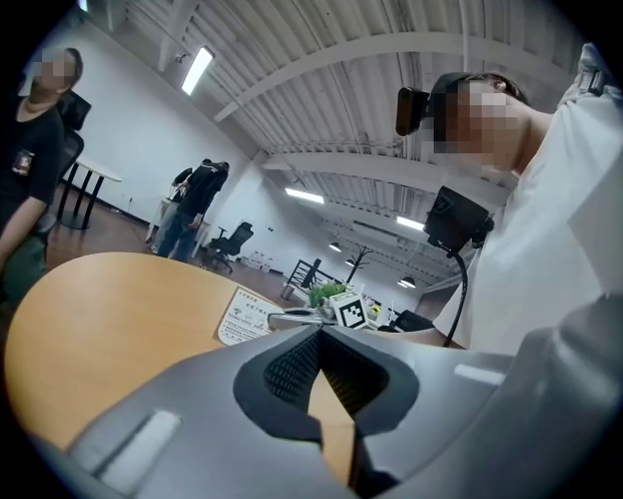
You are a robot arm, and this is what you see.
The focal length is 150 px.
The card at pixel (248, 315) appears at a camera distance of 0.9 ft.
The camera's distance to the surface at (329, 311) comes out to 1.0 ft.
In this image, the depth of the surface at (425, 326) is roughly 3.2 ft.
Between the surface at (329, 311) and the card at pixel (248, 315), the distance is 0.5 ft.
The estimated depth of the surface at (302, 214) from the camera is 17.3 ft.
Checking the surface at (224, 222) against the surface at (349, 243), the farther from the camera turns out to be the surface at (349, 243).
